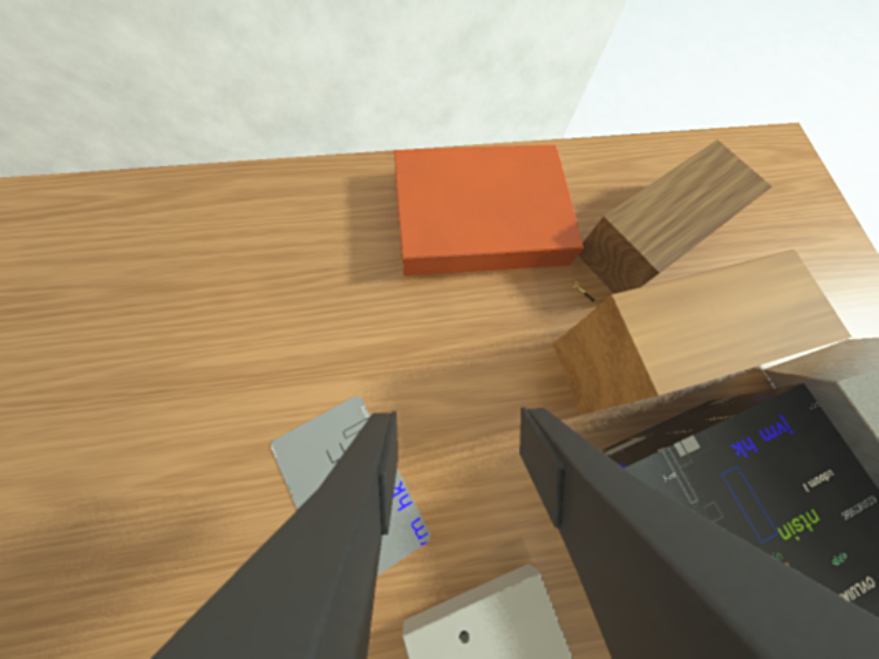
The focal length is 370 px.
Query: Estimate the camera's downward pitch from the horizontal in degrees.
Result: ~71 deg
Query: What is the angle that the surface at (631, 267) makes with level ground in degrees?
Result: ~90 deg
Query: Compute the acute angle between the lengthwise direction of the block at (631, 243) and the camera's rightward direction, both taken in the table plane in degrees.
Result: ~36 deg
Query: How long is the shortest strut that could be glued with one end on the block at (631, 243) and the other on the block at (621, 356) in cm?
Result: ~1.5 centimetres
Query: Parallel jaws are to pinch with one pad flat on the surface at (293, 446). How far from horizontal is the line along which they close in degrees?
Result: ~90 deg
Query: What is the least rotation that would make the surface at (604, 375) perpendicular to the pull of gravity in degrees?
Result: ~90 deg
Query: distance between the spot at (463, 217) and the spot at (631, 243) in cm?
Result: ~9.9 centimetres
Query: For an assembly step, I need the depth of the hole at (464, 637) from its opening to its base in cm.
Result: ~0.9 centimetres
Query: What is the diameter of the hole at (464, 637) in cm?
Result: ~0.5 centimetres
